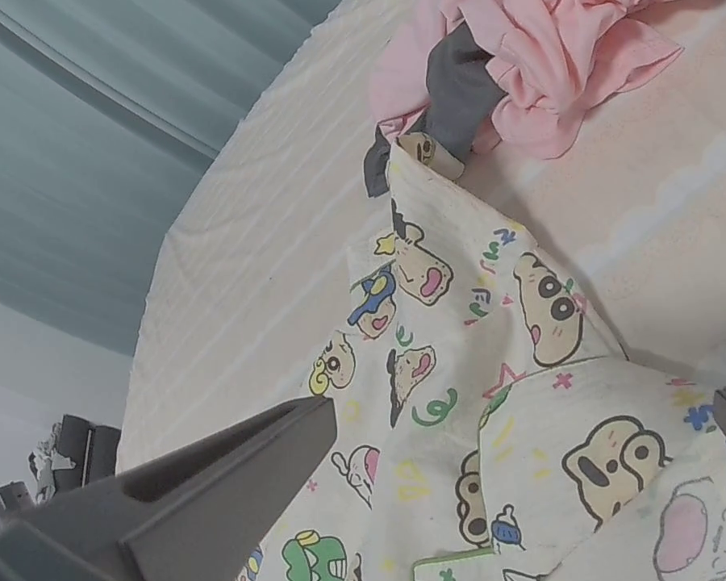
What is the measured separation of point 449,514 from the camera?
192 millimetres

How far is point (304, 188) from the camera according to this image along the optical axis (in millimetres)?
528

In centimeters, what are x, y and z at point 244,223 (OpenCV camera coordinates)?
(-19.3, -10.2, 69.4)

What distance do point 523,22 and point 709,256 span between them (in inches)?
6.13

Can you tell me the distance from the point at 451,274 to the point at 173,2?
1.450 m

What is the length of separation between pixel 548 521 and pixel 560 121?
195 mm

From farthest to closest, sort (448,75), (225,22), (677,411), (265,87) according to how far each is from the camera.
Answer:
1. (265,87)
2. (225,22)
3. (448,75)
4. (677,411)

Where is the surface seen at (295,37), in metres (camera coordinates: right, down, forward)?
(-0.268, -0.799, 1.256)

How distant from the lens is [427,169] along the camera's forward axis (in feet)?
0.695

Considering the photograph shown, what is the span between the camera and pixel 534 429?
158mm

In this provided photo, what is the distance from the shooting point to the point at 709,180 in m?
0.134

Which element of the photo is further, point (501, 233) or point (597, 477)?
point (501, 233)

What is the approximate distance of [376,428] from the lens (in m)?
0.261

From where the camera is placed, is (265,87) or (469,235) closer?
(469,235)

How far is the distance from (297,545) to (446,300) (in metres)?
0.223

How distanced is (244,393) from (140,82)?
135.8cm

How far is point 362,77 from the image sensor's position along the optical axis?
525 mm

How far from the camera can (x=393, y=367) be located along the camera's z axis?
0.259m

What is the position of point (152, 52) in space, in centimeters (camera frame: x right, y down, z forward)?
(-76.3, -73.1, 127.0)

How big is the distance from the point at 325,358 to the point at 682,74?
28.7 centimetres

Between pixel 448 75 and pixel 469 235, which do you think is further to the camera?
pixel 448 75

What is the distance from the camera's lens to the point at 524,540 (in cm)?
15.4

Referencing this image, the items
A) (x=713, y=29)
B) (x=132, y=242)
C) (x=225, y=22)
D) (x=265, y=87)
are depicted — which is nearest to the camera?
(x=713, y=29)
